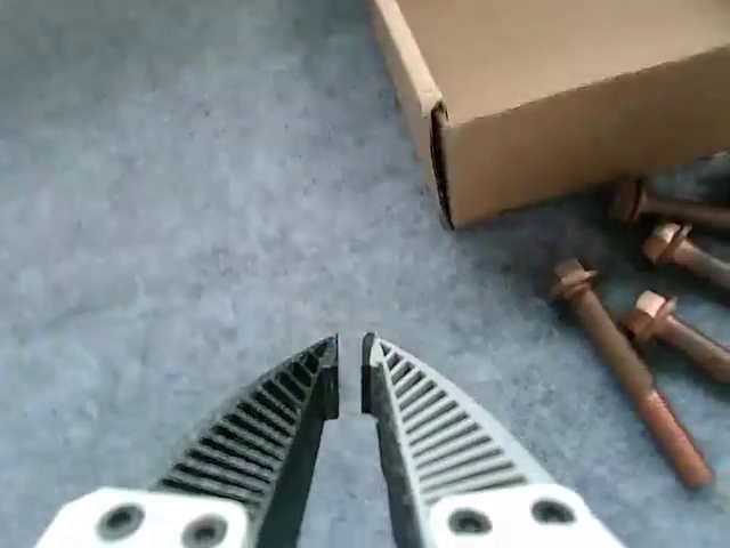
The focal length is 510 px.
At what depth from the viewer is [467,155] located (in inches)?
6.35

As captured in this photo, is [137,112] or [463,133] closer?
[463,133]

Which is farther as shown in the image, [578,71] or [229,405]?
[578,71]

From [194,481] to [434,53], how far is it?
0.700 ft

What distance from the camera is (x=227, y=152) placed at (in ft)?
0.79

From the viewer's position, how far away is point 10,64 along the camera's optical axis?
1.037ft

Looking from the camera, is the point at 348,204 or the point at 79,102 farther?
the point at 79,102

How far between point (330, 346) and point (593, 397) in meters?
0.09

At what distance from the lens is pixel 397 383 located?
10.9 centimetres

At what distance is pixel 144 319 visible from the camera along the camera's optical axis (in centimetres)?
20.9

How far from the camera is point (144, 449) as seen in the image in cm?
18.5

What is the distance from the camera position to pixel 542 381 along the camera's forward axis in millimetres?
166

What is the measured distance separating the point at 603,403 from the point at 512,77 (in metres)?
0.14

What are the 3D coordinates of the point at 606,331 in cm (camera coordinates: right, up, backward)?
(7.4, -1.8, -15.9)

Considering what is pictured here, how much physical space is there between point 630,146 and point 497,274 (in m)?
0.06

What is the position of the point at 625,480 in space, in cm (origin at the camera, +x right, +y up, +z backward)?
(7.5, -6.0, -15.0)

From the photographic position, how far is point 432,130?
0.492ft

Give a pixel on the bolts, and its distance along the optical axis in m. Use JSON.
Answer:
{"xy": [622, 365], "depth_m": 0.155}
